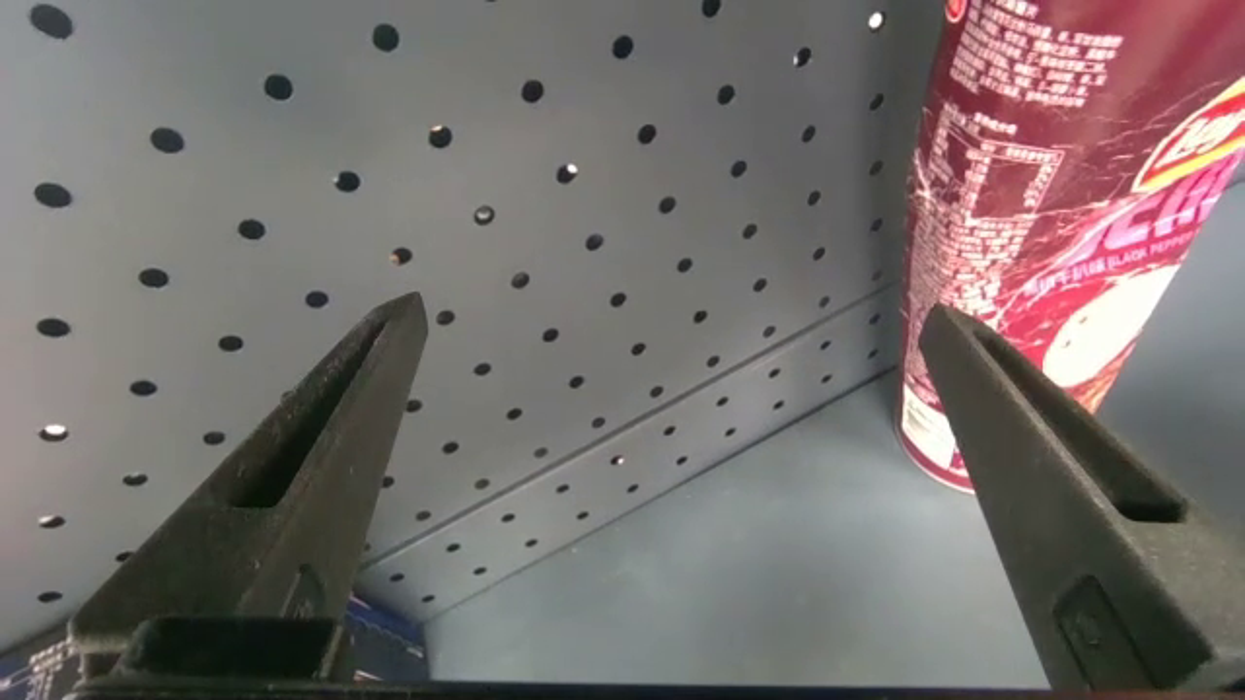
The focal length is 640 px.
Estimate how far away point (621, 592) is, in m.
0.267
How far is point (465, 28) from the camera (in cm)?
13.9
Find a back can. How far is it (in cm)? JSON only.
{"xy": [1053, 214], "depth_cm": 15.3}
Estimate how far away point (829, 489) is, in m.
0.274
